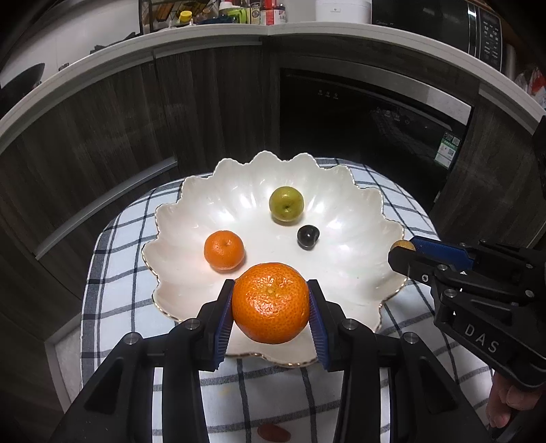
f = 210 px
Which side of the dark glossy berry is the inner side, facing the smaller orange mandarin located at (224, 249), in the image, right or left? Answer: left
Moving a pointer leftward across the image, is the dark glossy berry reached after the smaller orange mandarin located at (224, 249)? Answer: no
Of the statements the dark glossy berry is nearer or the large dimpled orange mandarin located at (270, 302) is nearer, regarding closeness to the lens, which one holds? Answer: the large dimpled orange mandarin is nearer
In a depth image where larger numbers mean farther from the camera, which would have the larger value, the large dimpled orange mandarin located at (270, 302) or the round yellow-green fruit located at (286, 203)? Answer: the round yellow-green fruit
